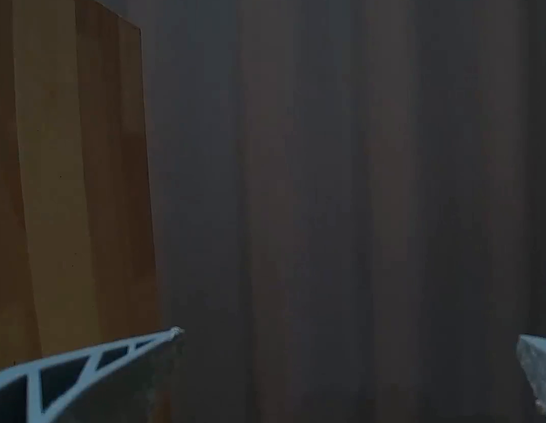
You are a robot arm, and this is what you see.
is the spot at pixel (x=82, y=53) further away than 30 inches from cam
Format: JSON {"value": false}
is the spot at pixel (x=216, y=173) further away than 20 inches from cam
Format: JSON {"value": true}
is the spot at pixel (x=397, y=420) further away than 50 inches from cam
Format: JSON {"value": false}
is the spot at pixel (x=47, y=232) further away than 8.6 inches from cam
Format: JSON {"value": true}
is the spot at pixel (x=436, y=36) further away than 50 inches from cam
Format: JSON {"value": false}
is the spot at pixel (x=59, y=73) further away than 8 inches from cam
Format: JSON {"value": true}
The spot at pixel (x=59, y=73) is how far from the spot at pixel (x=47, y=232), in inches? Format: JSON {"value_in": 3.8}
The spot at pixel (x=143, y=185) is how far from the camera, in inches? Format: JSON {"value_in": 17.8}
